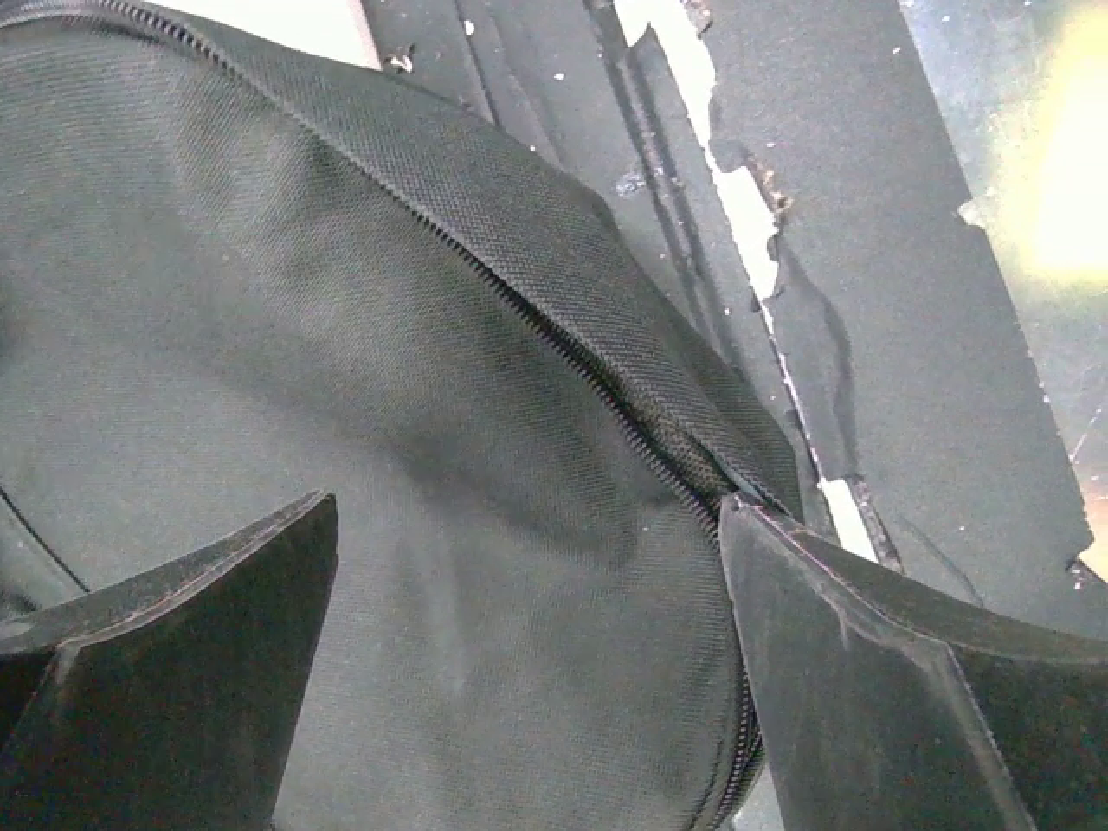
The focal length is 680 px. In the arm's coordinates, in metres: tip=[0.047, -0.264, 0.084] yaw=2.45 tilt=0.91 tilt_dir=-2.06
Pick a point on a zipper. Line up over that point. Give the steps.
Zipper: pixel (748, 760)
Spot straight below the gripper: (554, 500)
Gap right in the picture ≈ 0.047 m
Gap up in the picture ≈ -0.060 m
Picture right, in the arm's axes = (cos(yaw), sin(yaw)) = (cos(2.45), sin(2.45)) = (-0.770, 0.638)
Picture up, in the arm's axes = (-sin(yaw), cos(yaw)) = (-0.638, -0.770)
Move = gap right * picture right + gap up * picture up = 0.047 * (-0.770, 0.638) + (-0.060) * (-0.638, -0.770) = (0.002, 0.076) m
New position = tip + move = (0.047, -0.264) + (0.002, 0.076) = (0.049, -0.188) m
Length of the move = sqrt(0.002^2 + 0.076^2) = 0.076 m
Lined up to begin with (within 0.02 m)? 0.076 >= 0.02, so no
